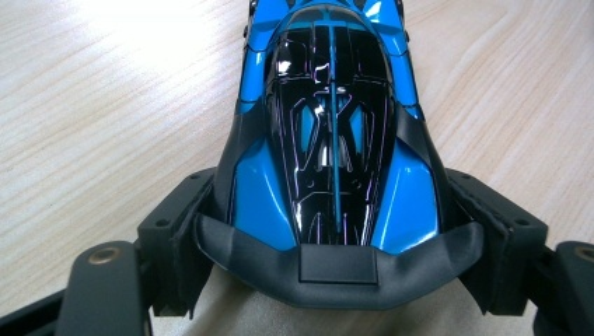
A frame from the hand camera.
Give an estimate of the distance between the car at (329, 118) and the spot at (388, 88).
0.020 m
I'm wondering how far the spot at (79, 240) is from the spot at (489, 223).
[a] 0.124 m [b] 0.555 m [c] 0.262 m [d] 0.059 m
a
What depth does the camera see the car at (329, 118) at?
[a] 0.648 m [b] 0.076 m [c] 0.156 m [d] 0.318 m
b
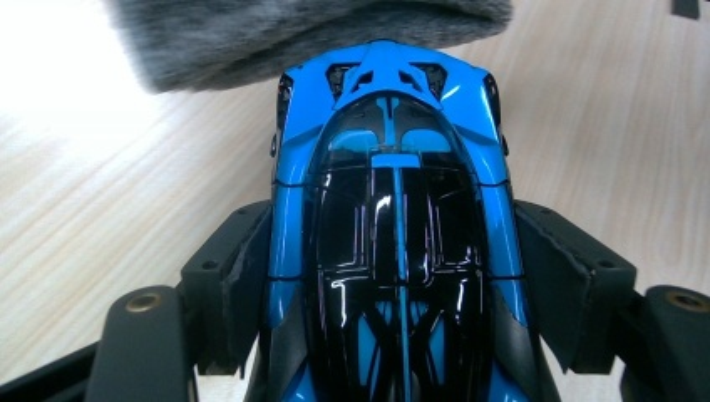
Give an estimate of the distance between the cloth at (303, 34) and the car at (394, 208).
[a] 0.170 m [b] 0.093 m
b
I'm wondering how far the spot at (685, 67) is from the spot at (479, 57).
[a] 0.158 m [b] 0.329 m
a
What depth does the camera see the car at (394, 208) at?
[a] 0.046 m [b] 0.076 m [c] 0.126 m [d] 0.208 m
b
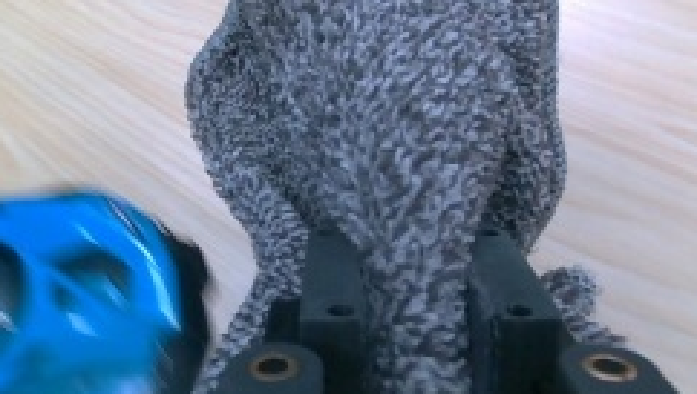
Give an estimate of the distance between the spot at (56, 314) and the cloth at (401, 102).
[a] 0.161 m [b] 0.075 m
b
I'm wondering how far the spot at (600, 165) is from the spot at (352, 38).
[a] 0.347 m [b] 0.166 m
b
What depth does the camera see the cloth at (401, 102) at?
[a] 0.096 m [b] 0.047 m
a
